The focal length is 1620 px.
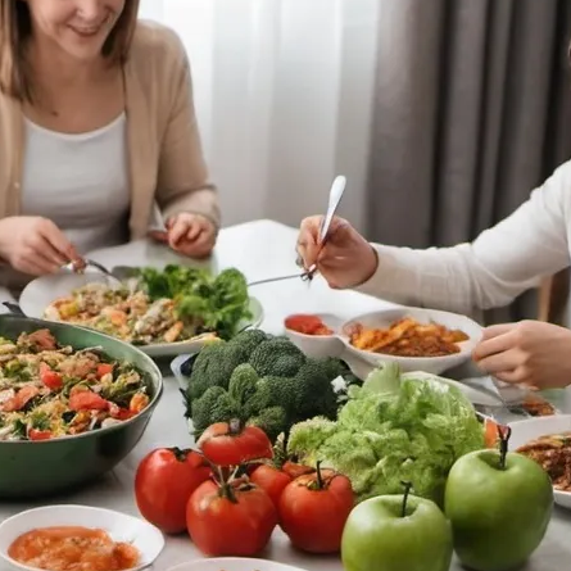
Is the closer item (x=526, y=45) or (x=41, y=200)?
(x=41, y=200)

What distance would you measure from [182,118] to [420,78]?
1283mm

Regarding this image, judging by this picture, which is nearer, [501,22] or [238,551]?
[238,551]

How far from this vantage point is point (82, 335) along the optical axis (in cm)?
224

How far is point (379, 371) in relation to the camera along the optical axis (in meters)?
2.03

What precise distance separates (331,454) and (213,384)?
26cm

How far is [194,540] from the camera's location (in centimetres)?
183

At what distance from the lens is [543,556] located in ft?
6.20

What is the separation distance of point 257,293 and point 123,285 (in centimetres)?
24

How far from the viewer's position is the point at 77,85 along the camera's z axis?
3.18 metres

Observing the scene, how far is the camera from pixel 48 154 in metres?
3.11

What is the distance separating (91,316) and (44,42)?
78 centimetres

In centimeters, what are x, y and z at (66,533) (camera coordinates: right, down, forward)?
(-25, 28, 180)

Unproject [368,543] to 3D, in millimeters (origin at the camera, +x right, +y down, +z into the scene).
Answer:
(86, 266, 1661)

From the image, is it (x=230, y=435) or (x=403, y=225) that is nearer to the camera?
(x=230, y=435)

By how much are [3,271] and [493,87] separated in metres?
2.09

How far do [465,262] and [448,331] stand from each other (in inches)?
9.6

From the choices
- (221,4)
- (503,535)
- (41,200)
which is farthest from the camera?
(221,4)

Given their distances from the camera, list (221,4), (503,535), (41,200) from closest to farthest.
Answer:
(503,535), (41,200), (221,4)

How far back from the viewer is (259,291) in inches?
110

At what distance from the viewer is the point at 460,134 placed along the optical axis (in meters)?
4.54

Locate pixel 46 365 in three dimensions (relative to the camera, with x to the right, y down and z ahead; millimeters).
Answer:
(-321, 106, 2158)

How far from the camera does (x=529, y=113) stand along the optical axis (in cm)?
465
